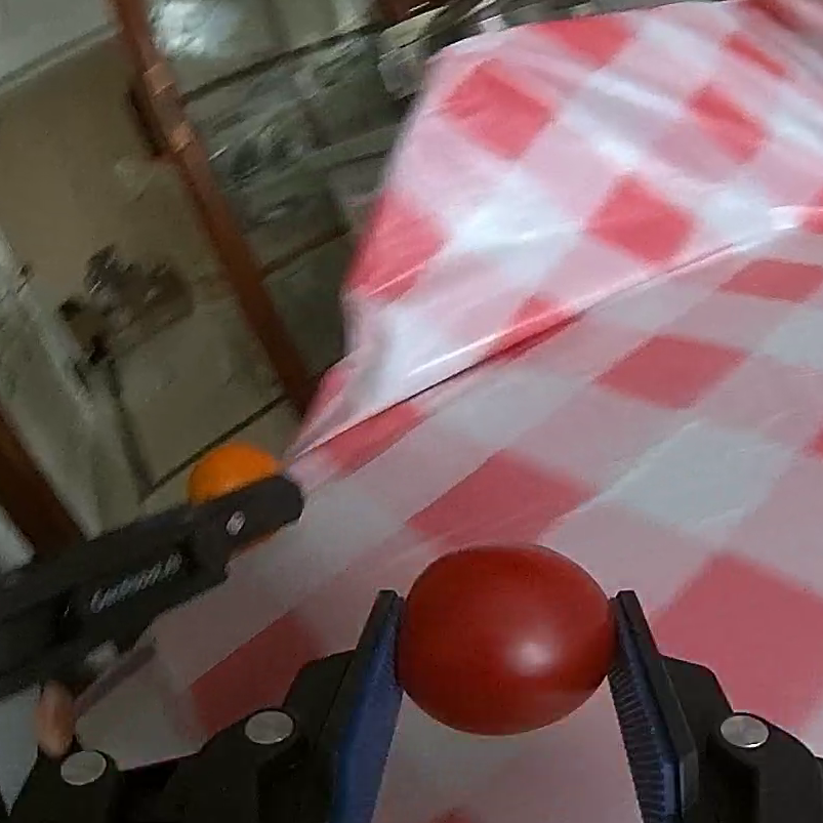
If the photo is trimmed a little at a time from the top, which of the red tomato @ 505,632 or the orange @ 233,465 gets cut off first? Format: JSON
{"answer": "the orange"}

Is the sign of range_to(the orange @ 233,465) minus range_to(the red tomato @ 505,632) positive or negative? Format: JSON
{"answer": "positive"}

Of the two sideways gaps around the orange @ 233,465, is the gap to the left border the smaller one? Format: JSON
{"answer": "yes"}

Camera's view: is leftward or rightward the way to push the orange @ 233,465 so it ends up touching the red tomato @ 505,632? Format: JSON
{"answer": "rightward"}

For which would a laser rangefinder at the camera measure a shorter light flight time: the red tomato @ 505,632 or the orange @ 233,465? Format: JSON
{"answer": "the red tomato"}

